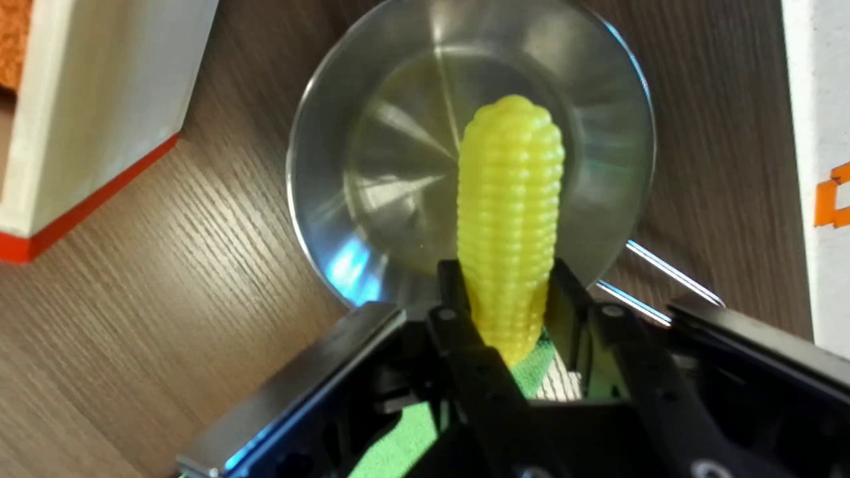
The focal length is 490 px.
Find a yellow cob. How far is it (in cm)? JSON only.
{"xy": [512, 150], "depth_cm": 14.1}
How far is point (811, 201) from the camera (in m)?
0.23
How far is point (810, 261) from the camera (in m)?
0.25
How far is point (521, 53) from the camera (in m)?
0.18
